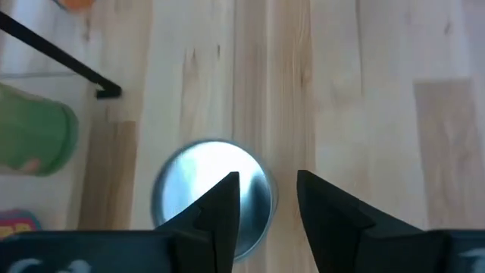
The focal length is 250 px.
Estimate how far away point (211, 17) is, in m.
0.260
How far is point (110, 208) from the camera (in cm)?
23.6
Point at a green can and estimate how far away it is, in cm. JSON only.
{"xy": [39, 123], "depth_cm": 17.5}
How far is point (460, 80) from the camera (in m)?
0.207
